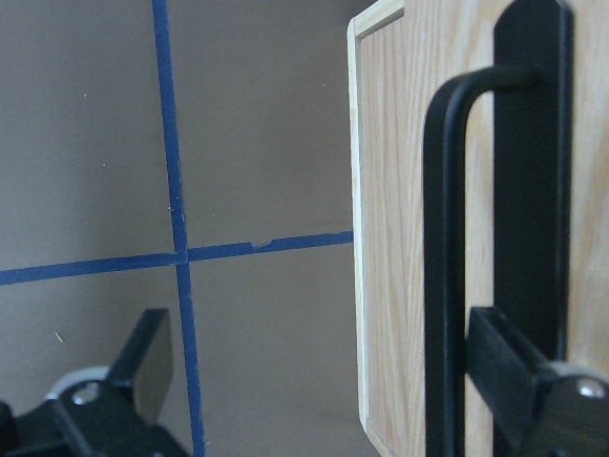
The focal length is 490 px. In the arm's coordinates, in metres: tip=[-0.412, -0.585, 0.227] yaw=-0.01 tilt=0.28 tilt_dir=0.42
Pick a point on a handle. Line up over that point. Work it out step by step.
Handle: at (440, 267)
Where the gripper would land: (232, 230)
Offset right in the picture ≈ 0.030 m
Offset up in the picture ≈ 0.021 m (measured in the arm's xy plane; from this camera angle, the point appears below the landing spot)
Picture right, in the arm's axes = (cos(yaw), sin(yaw)) = (cos(-0.01), sin(-0.01)) = (1.000, -0.010)
Picture up, in the arm's axes = (-sin(yaw), cos(yaw)) = (0.010, 1.000)
Move = offset right · picture right + offset up · picture up = 0.030 · (1.000, -0.010) + 0.021 · (0.010, 1.000) = (0.030, 0.021) m
Goal = tip + move = (-0.412, -0.585) + (0.030, 0.021) = (-0.382, -0.564) m
Distance to move = √(0.030² + 0.021²) = 0.037 m
Lined up to begin with (within 0.02 m)? 0.037 ≥ 0.02, so no
